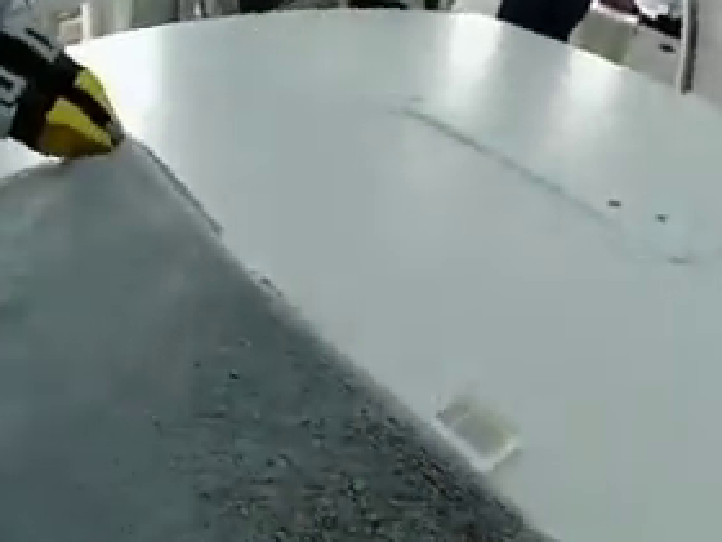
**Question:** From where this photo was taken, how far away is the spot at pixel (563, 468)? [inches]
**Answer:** 6.0 in

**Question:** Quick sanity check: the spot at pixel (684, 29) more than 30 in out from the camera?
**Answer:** yes

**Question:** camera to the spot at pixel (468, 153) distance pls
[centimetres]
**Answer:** 35.5 cm

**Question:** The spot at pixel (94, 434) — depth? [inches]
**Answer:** 5.6 in

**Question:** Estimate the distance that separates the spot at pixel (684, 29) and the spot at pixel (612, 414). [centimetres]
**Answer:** 120.8 cm

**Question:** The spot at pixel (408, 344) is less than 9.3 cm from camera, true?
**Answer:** no

